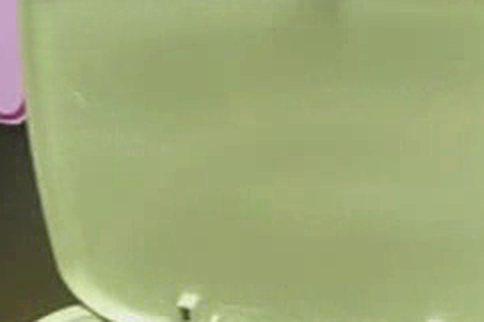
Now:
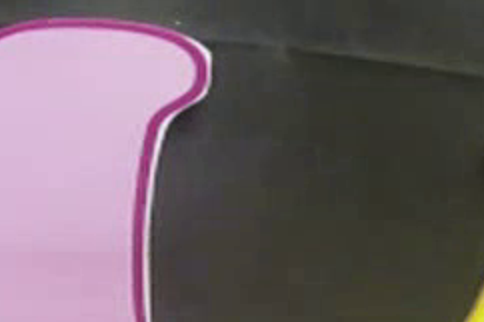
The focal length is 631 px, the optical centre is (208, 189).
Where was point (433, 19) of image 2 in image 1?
out of view
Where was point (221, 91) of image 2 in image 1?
out of view
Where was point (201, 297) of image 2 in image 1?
hidden
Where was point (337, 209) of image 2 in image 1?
out of view
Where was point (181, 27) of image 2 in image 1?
out of view
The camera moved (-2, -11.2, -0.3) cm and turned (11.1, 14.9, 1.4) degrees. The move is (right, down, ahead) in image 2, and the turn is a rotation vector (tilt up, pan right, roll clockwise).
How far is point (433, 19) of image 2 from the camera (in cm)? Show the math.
Same point in image 1: out of view, so can't triangulate
Estimated depth ≈ 33.3 cm
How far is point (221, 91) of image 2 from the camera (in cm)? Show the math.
Same point in image 1: out of view, so can't triangulate
Estimated depth ≈ 33.7 cm
